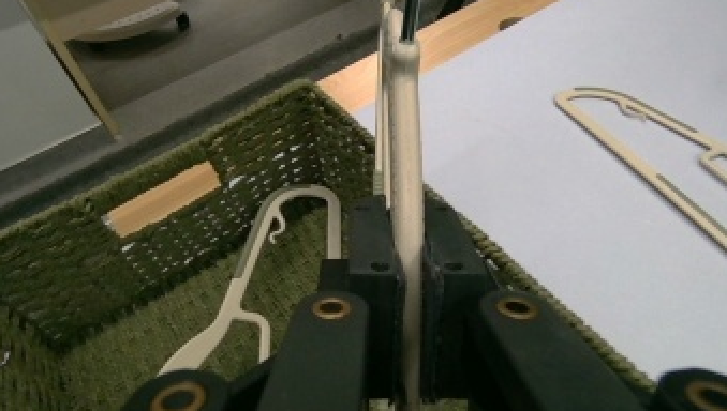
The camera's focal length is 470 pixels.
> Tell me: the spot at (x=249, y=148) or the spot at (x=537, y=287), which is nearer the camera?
the spot at (x=537, y=287)
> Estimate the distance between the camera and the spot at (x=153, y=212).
approximately 43.5 cm
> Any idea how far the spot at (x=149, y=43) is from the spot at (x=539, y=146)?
approximately 169.6 cm
